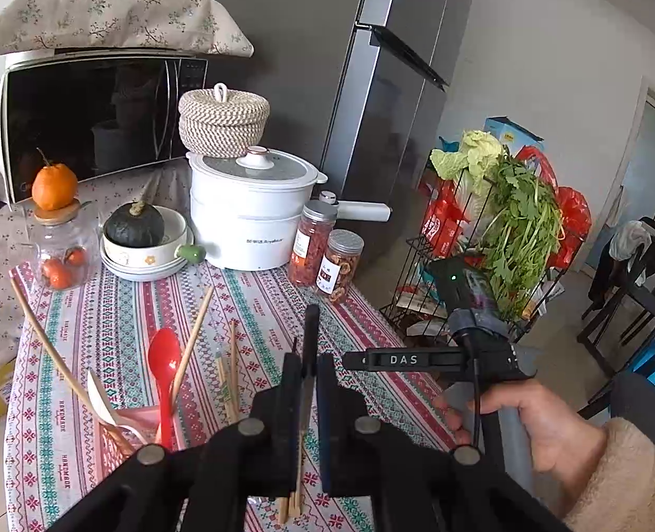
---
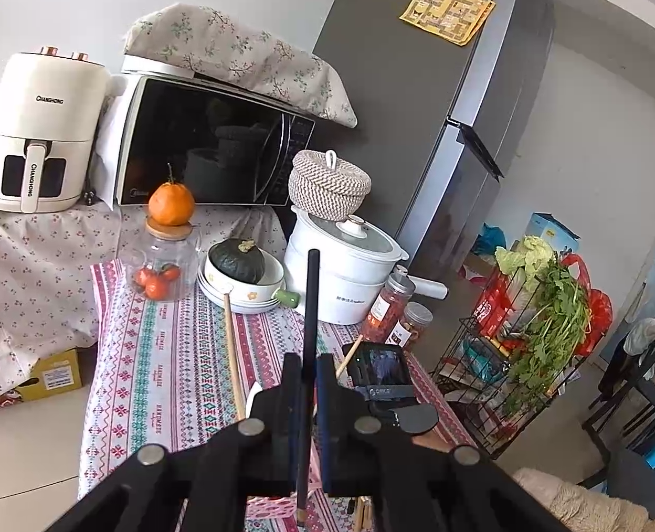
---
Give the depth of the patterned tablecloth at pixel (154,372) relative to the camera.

37.3 cm

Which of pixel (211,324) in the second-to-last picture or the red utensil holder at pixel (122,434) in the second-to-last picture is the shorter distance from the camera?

The red utensil holder at pixel (122,434) in the second-to-last picture

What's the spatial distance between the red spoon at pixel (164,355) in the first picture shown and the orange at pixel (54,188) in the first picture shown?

35.5 cm

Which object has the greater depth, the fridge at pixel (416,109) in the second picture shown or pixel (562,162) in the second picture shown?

Pixel (562,162) in the second picture shown

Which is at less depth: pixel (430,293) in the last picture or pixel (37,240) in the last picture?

Pixel (37,240) in the last picture

